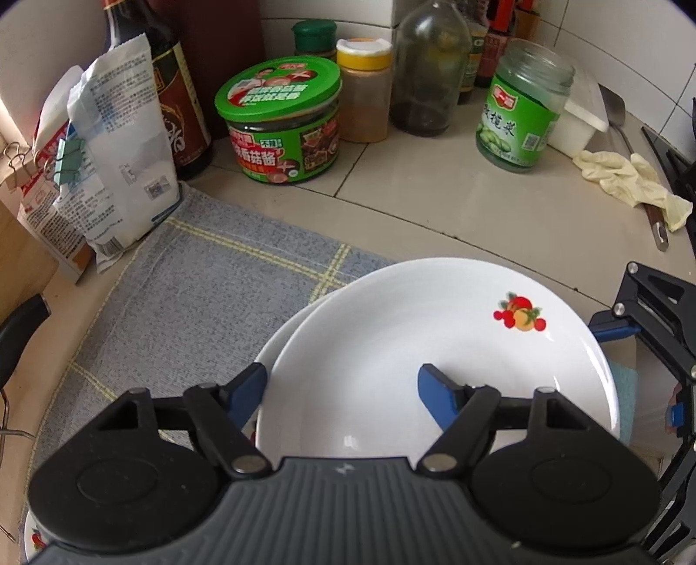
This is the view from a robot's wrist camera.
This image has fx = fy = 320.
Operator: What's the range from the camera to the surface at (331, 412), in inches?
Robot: 5.8 inches, roughly.
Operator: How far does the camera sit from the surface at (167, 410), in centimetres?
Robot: Roughly 8.8 centimetres from the viewpoint.
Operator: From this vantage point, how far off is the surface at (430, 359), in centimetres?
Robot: Roughly 16.0 centimetres from the viewpoint.
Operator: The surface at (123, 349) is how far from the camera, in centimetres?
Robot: The camera is 19.8 centimetres from the surface at (123, 349).
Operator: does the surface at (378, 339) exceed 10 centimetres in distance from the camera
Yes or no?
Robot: yes
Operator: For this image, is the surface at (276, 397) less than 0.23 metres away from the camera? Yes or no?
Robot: yes
